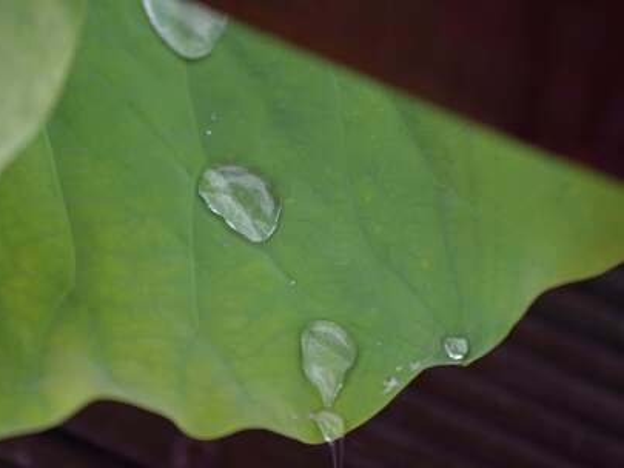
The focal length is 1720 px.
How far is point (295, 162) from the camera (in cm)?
23.0
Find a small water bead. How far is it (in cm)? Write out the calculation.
Location: (327, 357)
Opposite edges: (324, 320), (330, 407)
Size in pixels = √((330 − 324)² + (407 − 320)²) = 87 px
Real size ≈ 1.2 cm
Depth = focal length × real size / size in pixels = 1720 × 1.2 / 87 = 23.7 cm
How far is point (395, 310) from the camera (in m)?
0.235
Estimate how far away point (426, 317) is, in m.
0.235
